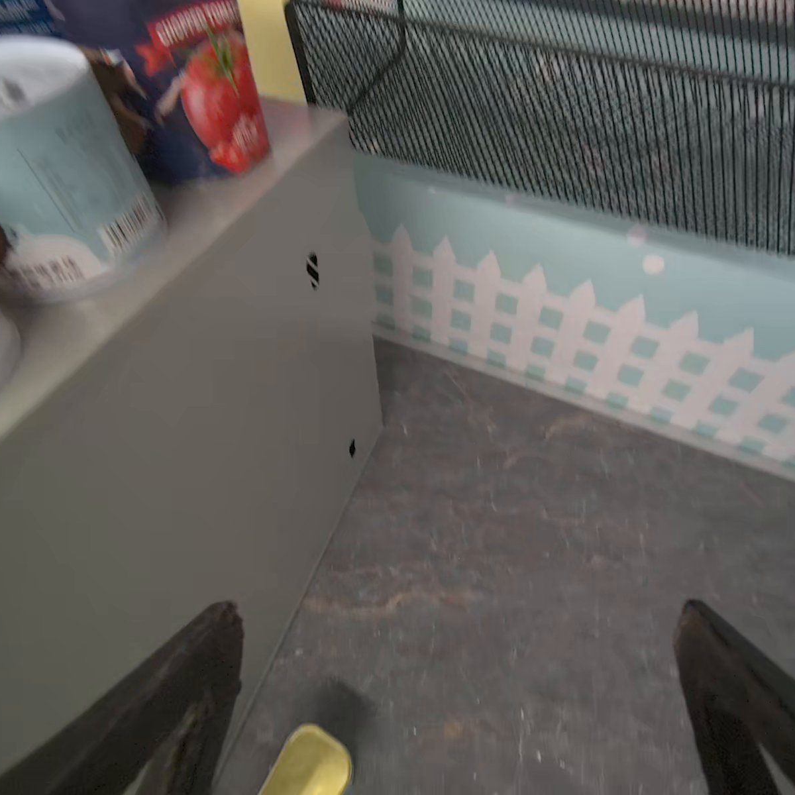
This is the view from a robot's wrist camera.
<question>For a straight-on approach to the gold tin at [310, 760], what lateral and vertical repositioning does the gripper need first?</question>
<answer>Left 10.8 centimetres; down 29.9 centimetres.</answer>
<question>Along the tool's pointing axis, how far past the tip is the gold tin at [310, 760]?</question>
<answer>11.7 centimetres.</answer>
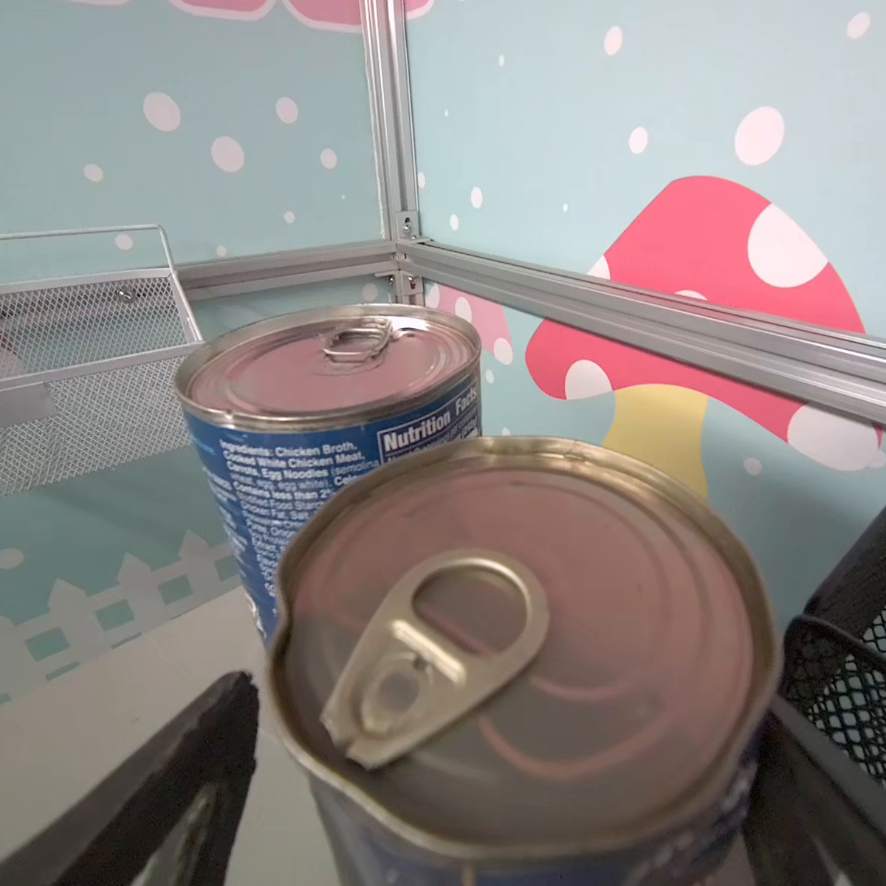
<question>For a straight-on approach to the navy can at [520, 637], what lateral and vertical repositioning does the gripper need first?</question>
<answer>Right 0.5 centimetres; up 3.4 centimetres.</answer>
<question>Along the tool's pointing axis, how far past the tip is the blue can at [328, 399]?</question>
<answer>4.8 centimetres.</answer>
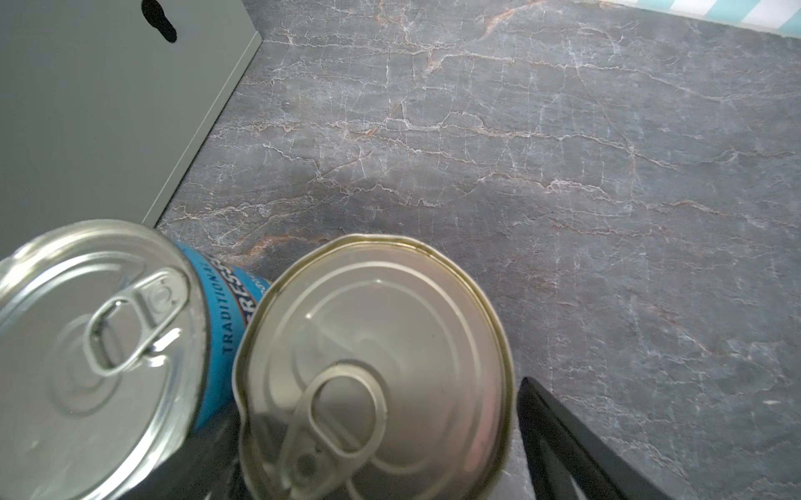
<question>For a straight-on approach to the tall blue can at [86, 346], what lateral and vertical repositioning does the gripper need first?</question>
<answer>Left 8.7 centimetres; up 2.5 centimetres.</answer>
